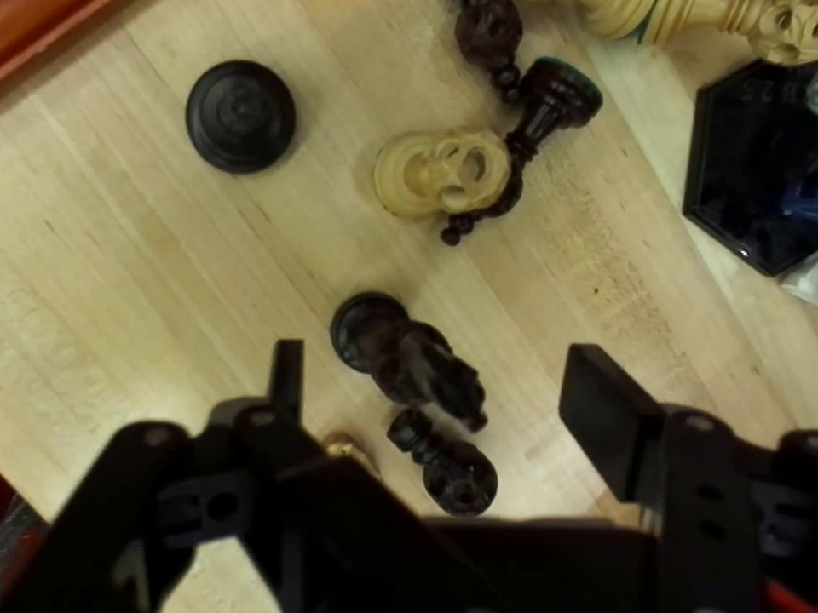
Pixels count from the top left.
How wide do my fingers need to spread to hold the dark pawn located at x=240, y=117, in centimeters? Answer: 3.6
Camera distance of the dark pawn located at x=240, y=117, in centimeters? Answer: 20.1
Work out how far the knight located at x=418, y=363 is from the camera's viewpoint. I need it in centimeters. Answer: 15.5
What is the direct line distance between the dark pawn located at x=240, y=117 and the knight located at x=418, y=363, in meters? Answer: 0.102
